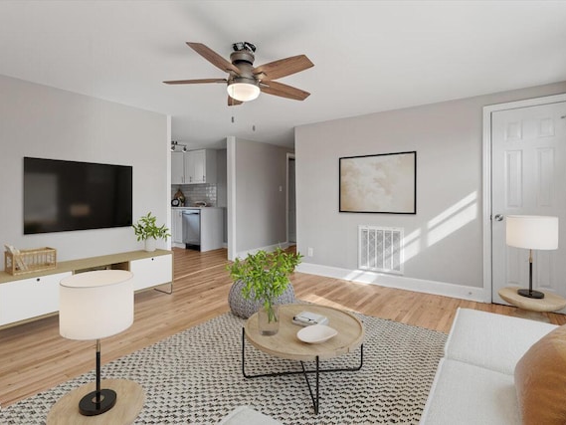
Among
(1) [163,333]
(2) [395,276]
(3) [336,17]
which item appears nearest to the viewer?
(3) [336,17]

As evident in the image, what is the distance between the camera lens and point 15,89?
3.06 metres

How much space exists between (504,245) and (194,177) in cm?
628

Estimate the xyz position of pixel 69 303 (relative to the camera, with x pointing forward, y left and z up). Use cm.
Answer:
(112, 75, -32)

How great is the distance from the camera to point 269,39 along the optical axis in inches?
91.7

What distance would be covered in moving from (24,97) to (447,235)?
190 inches

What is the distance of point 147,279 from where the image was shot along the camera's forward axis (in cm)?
372

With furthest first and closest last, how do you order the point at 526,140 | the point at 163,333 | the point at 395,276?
the point at 395,276, the point at 526,140, the point at 163,333

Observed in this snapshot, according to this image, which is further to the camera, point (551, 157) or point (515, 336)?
point (551, 157)

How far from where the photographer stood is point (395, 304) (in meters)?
3.61

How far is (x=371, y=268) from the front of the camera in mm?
4474

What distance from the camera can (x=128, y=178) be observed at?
397cm

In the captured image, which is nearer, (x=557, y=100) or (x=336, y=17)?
(x=336, y=17)

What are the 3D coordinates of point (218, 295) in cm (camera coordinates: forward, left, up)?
(396, 81, -104)

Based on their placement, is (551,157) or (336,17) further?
(551,157)

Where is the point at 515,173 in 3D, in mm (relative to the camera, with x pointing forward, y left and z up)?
(3417, -2537, 423)

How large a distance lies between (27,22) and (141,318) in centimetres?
259

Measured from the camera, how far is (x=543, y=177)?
3.27m

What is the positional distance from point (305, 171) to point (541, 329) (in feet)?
12.2

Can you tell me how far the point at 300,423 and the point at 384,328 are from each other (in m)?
1.47

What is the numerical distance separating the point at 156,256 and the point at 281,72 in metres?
2.66

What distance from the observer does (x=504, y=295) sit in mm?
2435

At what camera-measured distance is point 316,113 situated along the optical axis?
439 centimetres
